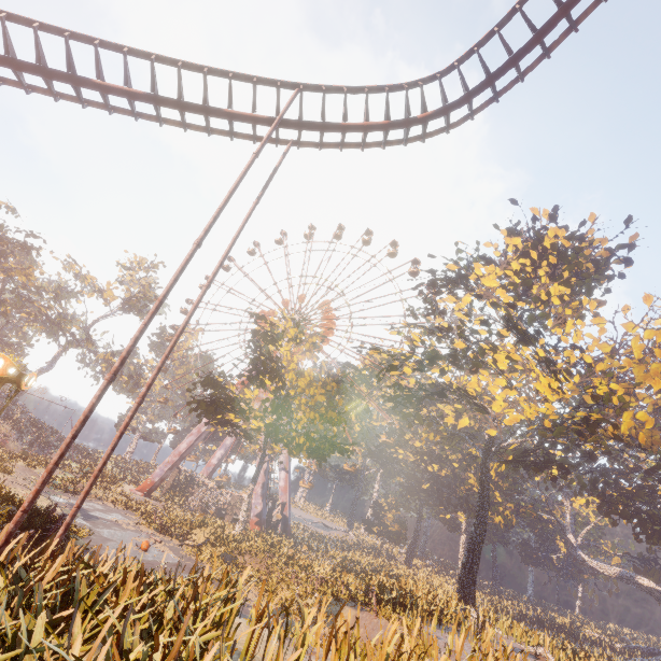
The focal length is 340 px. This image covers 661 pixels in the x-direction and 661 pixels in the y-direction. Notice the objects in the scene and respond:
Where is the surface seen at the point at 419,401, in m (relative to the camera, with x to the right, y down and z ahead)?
(7.79, 6.22, 30.46)

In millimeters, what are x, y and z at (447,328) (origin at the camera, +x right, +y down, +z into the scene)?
(11196, -151, 33208)

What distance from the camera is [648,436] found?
22.7 m

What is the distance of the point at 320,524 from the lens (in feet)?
213

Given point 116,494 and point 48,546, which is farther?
point 116,494

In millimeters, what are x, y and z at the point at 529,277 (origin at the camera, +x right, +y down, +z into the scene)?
(17768, -4772, 30977)

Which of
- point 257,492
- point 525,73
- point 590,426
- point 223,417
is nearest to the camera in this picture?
point 525,73

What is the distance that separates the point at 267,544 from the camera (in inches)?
946

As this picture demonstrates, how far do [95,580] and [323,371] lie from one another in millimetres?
24652

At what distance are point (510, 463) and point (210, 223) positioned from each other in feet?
106

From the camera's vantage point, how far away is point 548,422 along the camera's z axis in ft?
75.4

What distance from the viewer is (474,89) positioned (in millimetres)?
13539

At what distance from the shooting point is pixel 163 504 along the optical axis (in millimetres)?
35734

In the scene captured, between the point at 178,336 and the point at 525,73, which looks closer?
the point at 178,336

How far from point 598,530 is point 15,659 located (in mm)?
101527

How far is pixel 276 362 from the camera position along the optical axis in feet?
107

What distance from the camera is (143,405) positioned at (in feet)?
247

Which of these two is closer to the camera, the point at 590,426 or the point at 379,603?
the point at 379,603

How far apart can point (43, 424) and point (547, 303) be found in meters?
65.7

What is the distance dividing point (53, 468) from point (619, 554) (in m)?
70.7

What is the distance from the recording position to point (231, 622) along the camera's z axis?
650 centimetres

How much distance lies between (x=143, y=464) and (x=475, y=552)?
71073 mm

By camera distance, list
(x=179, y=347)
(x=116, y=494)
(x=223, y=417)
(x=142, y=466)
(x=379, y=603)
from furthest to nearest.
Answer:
(x=179, y=347) > (x=142, y=466) > (x=116, y=494) > (x=223, y=417) > (x=379, y=603)
